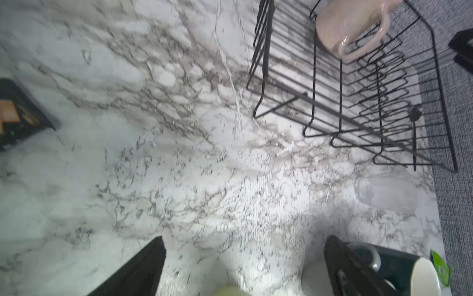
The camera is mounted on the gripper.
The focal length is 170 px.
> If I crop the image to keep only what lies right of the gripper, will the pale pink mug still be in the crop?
Yes.
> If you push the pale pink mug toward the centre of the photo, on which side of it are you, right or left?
Right.
